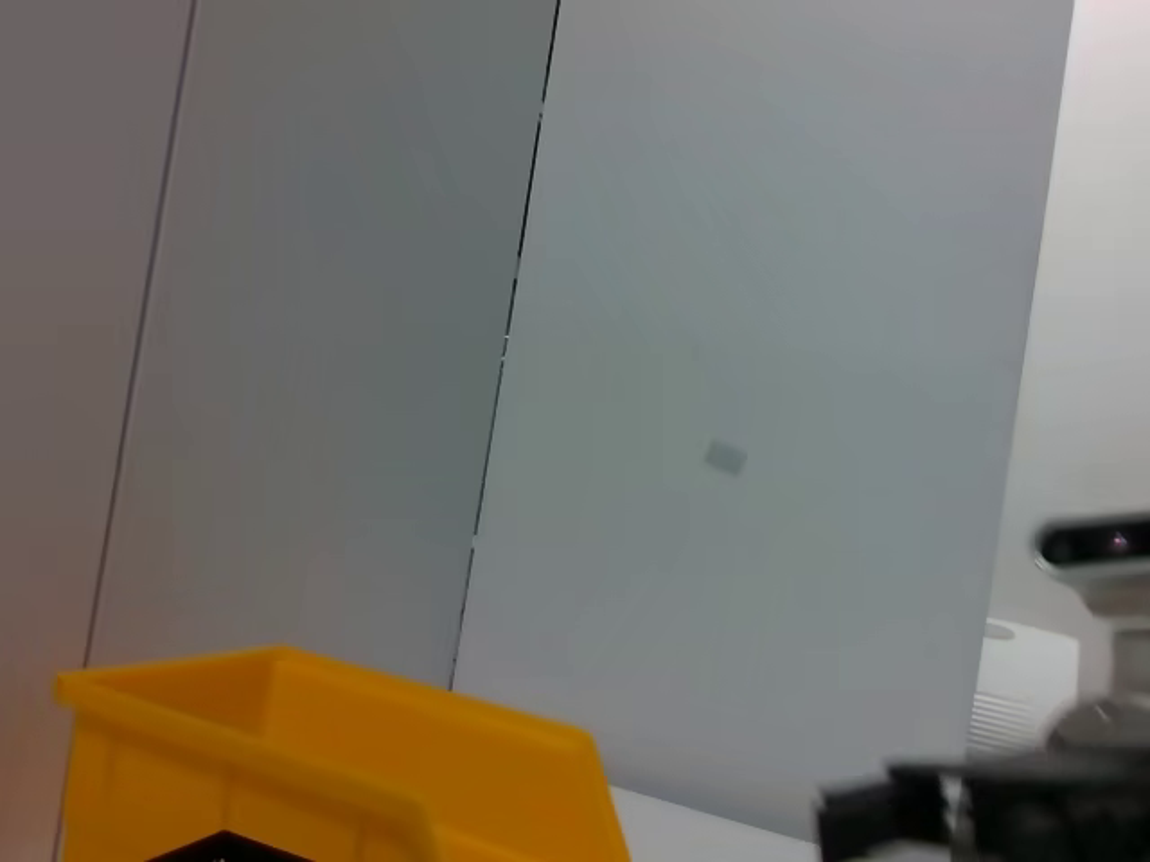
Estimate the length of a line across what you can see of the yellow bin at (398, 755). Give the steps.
True size ≈ 21.7 cm
Edges: (72, 755), (597, 755)
Size in the image = 597 - 72 = 525 px
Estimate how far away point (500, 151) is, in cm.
85.3
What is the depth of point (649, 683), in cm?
85.8
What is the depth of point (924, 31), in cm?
81.6
